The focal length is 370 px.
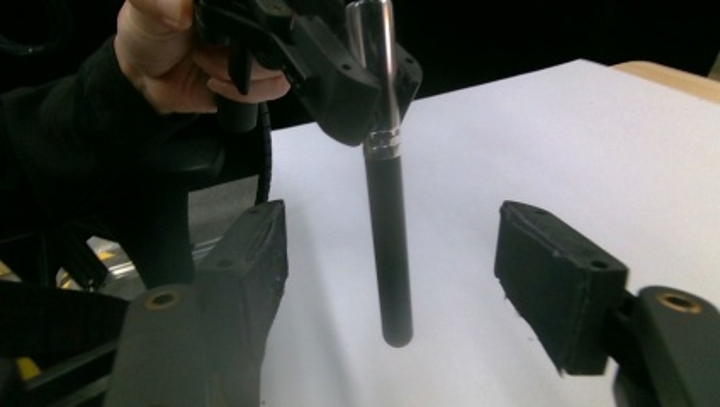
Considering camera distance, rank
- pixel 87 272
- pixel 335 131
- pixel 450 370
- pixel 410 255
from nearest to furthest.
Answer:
pixel 335 131 < pixel 450 370 < pixel 410 255 < pixel 87 272

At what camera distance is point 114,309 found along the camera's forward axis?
1.058ft

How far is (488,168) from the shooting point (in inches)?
14.88

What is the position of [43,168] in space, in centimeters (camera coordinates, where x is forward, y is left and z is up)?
(29.7, 25.7, 2.7)

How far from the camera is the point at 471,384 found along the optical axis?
0.210 m

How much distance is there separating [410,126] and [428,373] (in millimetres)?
335

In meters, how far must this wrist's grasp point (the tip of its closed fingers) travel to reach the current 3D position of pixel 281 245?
0.034

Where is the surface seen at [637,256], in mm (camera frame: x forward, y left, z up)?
(259, -197, -39)

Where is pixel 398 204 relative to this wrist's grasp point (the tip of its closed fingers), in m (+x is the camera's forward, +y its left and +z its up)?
(0.009, -0.004, 0.006)

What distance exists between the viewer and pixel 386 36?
0.114 metres

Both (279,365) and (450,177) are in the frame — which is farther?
(450,177)

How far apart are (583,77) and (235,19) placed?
0.541 metres

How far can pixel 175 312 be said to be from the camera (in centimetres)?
6.0

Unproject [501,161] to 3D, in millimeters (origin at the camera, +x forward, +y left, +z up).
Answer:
(383, -148, 42)

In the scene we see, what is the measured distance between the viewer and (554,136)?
1.327ft

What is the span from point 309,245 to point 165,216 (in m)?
0.196

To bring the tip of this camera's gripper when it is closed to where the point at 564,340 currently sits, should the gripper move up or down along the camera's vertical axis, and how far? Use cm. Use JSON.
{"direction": "down", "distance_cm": 2.1}

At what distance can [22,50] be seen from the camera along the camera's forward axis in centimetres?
105.8

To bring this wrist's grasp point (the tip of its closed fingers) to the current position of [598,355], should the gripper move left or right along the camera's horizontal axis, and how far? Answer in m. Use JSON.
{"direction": "right", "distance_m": 0.038}

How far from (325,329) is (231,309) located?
0.201m

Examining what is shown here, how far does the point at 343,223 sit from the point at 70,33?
120.5 centimetres

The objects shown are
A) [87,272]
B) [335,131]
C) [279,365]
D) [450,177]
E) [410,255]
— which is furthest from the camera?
[87,272]

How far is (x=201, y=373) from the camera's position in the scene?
0.159 ft

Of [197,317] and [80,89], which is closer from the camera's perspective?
[197,317]

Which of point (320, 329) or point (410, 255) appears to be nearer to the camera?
point (320, 329)

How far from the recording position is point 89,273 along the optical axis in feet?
4.464

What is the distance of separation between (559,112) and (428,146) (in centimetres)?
16.6
